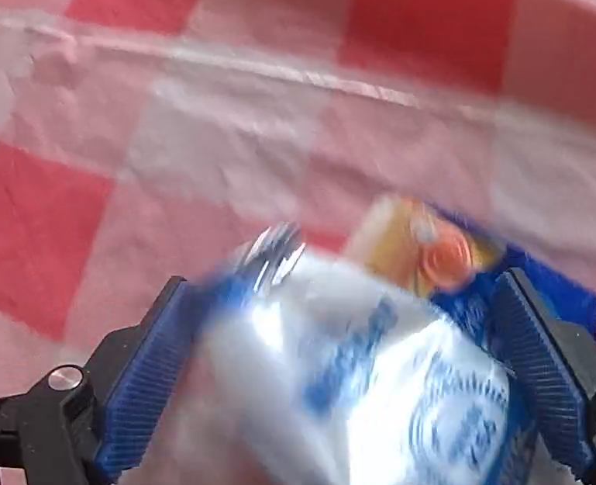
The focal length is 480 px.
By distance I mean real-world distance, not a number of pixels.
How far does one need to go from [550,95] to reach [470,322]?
0.087 metres

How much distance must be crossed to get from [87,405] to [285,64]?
0.118 m

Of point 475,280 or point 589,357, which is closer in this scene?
point 589,357

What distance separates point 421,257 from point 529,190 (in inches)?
1.90

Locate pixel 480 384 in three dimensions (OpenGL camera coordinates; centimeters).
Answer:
(3.6, -3.0, -8.8)

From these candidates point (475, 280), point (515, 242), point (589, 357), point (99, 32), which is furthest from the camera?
point (99, 32)

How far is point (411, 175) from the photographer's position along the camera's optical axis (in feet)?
0.446

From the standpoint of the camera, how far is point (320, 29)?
149 mm

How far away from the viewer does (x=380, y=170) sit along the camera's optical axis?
13.7cm

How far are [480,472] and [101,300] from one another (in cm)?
10.9

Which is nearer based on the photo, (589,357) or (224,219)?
(589,357)

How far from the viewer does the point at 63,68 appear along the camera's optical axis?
15.3 centimetres

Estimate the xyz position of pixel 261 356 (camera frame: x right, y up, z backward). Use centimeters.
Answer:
(-0.7, -2.2, -9.1)

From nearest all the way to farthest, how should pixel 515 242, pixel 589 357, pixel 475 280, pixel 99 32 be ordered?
pixel 589 357 → pixel 475 280 → pixel 515 242 → pixel 99 32

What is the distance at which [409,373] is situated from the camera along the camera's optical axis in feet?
0.292

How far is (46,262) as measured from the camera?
136 millimetres

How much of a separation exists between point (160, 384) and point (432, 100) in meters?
0.113

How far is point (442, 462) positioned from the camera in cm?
8.5

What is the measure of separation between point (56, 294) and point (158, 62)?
8.4 cm

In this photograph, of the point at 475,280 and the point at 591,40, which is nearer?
the point at 475,280

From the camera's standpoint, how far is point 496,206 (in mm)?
132

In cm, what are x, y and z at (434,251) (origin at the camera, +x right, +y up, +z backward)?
(3.3, -0.3, -11.3)

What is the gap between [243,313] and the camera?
0.096 metres
